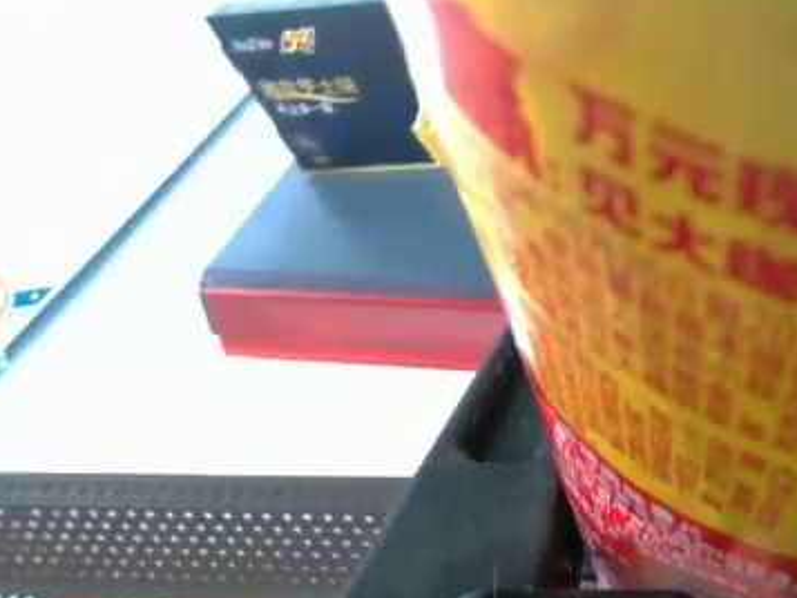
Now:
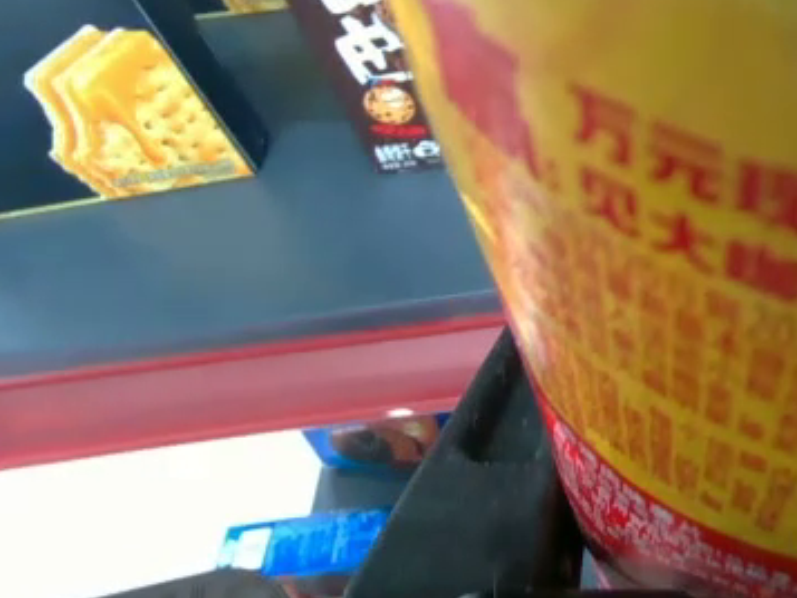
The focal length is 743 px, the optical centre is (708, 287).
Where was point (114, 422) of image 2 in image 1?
[422, 344]
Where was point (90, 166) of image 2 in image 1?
[432, 140]
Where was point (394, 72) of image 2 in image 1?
hidden
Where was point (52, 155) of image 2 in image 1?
[410, 129]
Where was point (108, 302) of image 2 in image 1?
[431, 249]
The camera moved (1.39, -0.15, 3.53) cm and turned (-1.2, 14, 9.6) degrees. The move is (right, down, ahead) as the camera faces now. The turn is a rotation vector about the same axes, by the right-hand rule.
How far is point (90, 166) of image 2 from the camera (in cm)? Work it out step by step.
Same point in image 1: (432, 140)
Lens distortion: too large to triangulate
Estimated depth ≈ 32.8 cm
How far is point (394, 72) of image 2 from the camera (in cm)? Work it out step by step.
Same point in image 1: hidden, so can't triangulate
Estimated depth ≈ 30.2 cm
